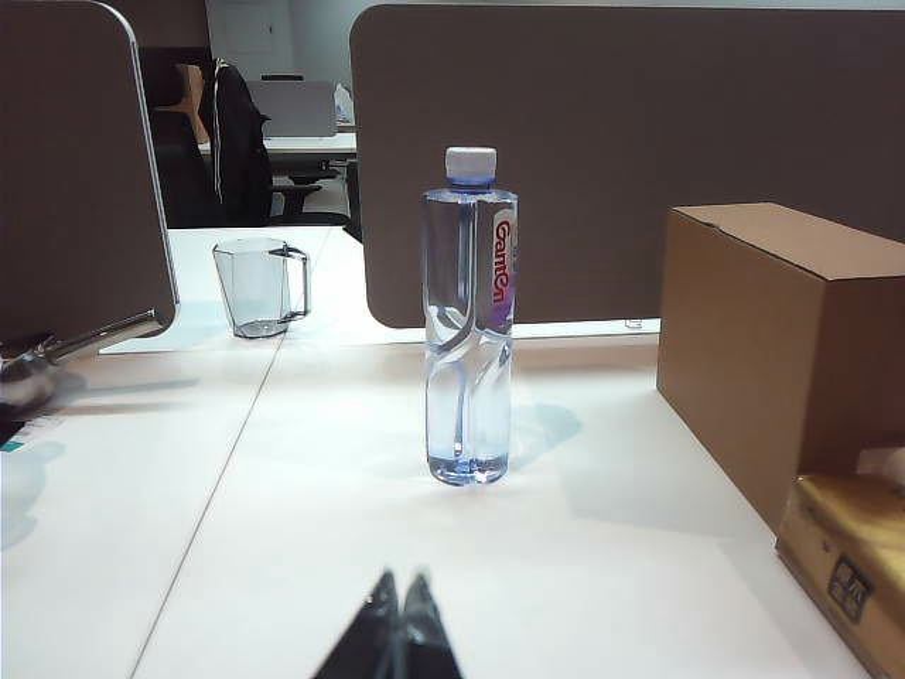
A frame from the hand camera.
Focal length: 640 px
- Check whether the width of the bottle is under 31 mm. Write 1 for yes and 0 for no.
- 0
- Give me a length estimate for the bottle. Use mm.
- 234 mm
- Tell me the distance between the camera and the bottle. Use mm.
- 422 mm
